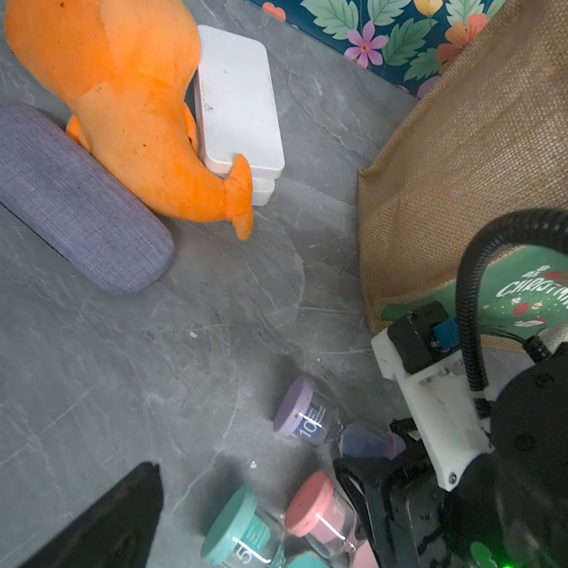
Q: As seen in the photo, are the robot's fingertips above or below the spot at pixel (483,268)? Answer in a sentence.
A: The robot's fingertips appear below the spot at pixel (483,268) in the photo.
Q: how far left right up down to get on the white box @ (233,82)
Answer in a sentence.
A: Slide 88 mm left and 101 mm up.
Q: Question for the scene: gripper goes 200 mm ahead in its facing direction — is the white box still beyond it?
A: yep
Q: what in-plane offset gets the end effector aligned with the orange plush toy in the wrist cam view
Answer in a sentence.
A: The move is 154 mm left and 122 mm up.
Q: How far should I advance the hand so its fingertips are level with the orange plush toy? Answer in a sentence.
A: I'd say 211 mm.
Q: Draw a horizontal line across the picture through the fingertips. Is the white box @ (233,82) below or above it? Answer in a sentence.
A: In the picture, the white box @ (233,82) is above the fingertips.
